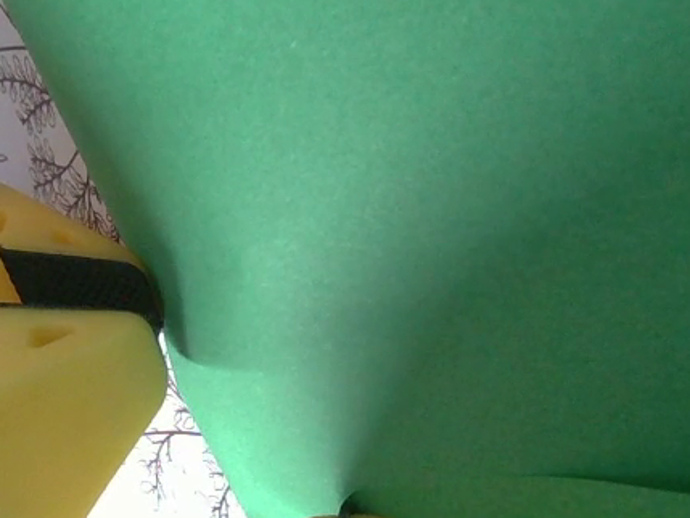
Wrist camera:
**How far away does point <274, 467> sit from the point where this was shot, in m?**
~0.098 meters.

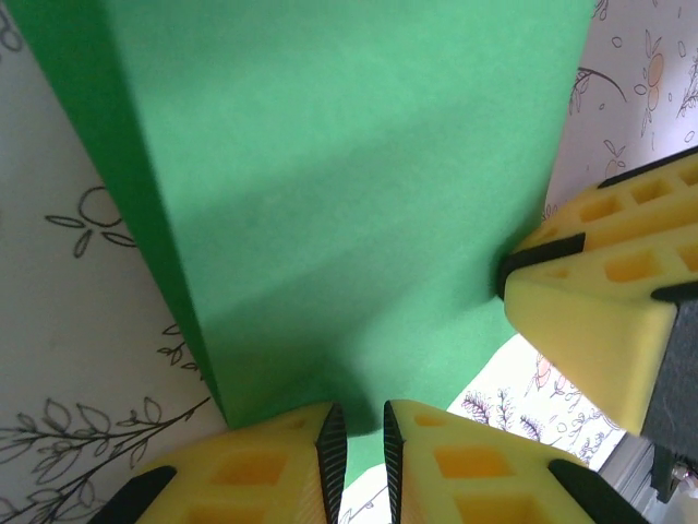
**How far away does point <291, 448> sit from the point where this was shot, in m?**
~0.069 meters.

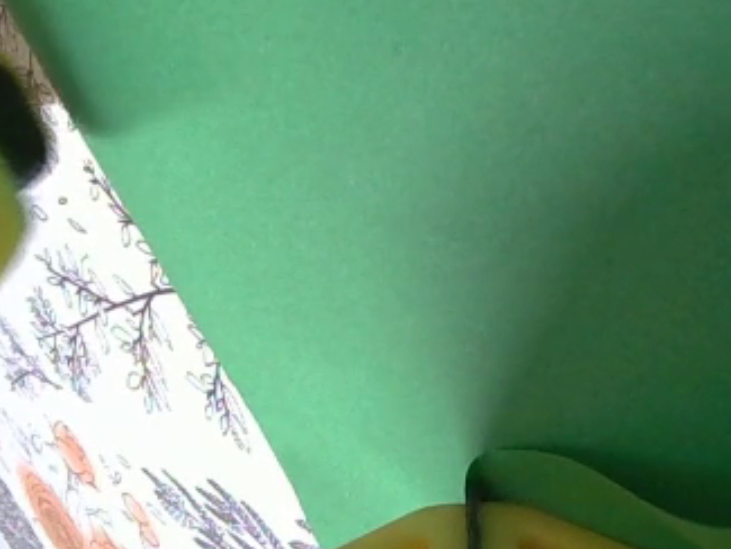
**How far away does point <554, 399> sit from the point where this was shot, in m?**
~0.073 meters.

